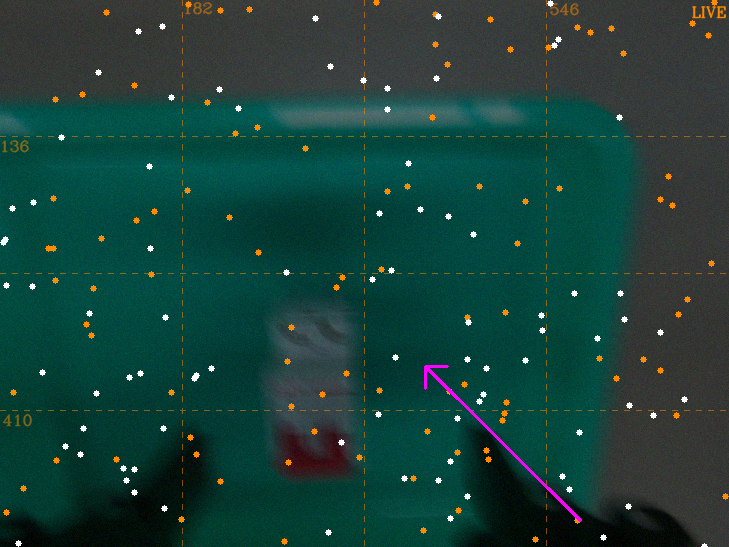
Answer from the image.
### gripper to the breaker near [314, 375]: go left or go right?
left

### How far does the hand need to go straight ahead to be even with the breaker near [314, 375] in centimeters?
2.3

